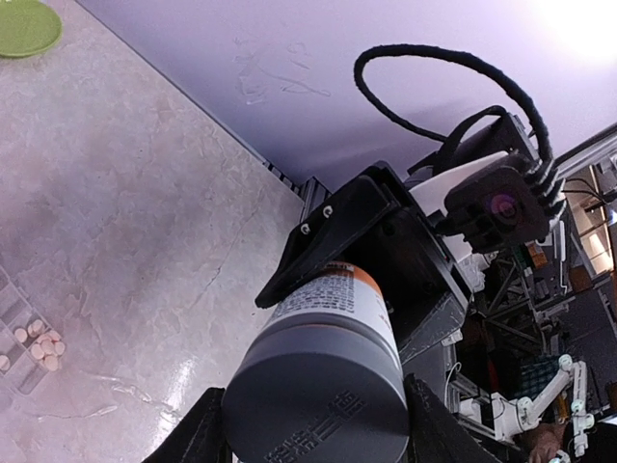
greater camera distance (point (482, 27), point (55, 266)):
Point (482, 27).
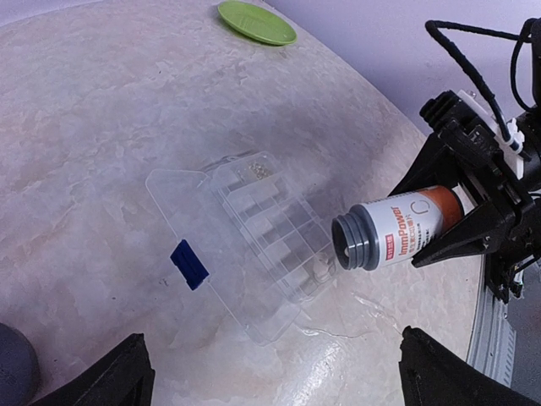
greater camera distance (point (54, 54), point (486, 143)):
Point (54, 54).
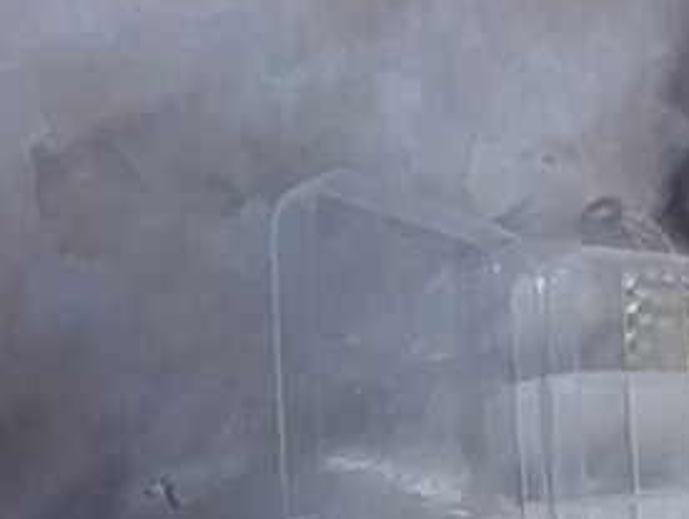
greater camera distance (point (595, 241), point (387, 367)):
Point (595, 241).
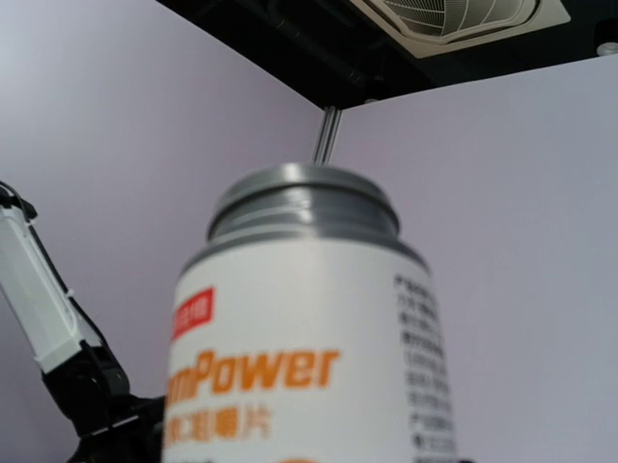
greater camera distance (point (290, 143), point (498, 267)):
Point (290, 143).
